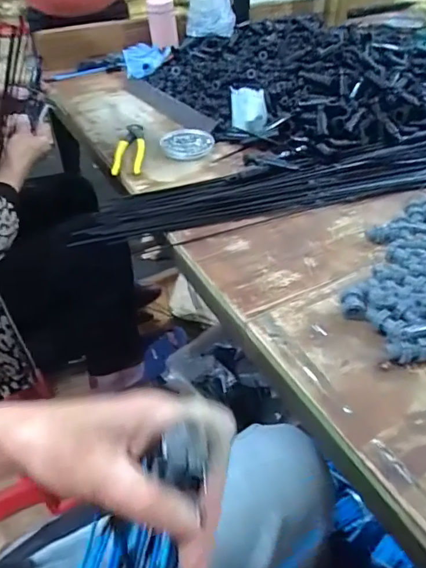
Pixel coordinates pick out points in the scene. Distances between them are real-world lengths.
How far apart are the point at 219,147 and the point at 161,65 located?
36.8 centimetres

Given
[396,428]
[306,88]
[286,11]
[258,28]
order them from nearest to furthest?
[396,428] → [306,88] → [258,28] → [286,11]

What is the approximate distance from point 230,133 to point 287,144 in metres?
0.104

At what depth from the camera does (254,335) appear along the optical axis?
1.605ft

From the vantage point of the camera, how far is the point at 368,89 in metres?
0.781

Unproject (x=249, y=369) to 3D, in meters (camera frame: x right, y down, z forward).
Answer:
(0.085, 0.197, 1.086)

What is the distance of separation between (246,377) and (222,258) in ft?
1.848

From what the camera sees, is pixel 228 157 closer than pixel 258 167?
No

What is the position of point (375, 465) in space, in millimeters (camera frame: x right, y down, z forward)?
(130, 144, 379)

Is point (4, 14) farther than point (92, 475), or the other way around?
point (4, 14)

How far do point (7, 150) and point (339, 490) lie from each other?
2.886 feet

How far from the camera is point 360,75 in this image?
31.66 inches

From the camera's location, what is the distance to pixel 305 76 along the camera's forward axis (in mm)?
811

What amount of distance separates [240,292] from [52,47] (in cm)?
86.7

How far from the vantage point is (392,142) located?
2.399 feet

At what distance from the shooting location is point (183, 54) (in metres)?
1.081

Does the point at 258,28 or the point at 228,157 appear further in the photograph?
the point at 258,28

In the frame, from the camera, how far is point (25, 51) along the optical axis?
75.4 cm

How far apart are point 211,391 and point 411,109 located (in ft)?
2.337

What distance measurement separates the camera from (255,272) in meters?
0.549

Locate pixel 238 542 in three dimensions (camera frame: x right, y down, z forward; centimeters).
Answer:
(2.2, 22.3, 41.4)

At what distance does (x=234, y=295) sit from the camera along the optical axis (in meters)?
0.525

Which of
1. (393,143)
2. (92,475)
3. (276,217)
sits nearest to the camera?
(92,475)
